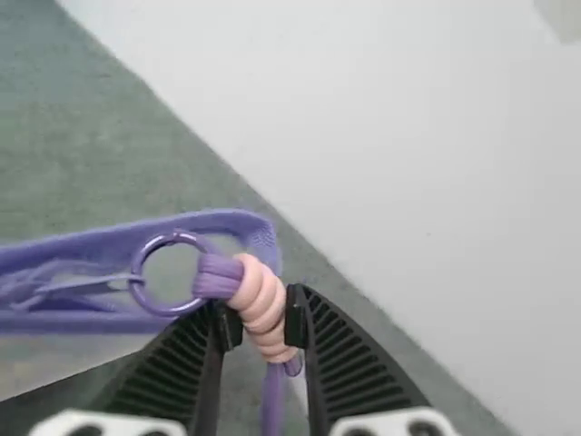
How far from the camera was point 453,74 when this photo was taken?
392 mm

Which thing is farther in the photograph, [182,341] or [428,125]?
[428,125]

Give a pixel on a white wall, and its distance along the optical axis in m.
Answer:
(409,136), 0.429 m

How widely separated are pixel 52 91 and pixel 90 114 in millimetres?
43

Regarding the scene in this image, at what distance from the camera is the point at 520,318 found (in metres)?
0.47

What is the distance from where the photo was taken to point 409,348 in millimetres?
514

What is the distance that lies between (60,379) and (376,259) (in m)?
0.35

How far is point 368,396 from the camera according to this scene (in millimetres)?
84

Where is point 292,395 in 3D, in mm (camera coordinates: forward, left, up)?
(378, 6, -162)

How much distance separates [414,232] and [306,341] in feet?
1.28

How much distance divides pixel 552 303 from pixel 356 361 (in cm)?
45.1

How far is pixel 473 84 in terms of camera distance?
1.275ft

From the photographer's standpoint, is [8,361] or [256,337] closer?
[256,337]

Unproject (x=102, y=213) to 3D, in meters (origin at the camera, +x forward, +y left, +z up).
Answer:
(0.378, 0.181, 0.005)

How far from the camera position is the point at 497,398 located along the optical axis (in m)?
0.53

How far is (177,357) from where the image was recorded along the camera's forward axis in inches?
3.62

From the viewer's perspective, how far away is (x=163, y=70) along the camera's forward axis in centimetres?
49.9

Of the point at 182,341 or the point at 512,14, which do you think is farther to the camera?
the point at 512,14
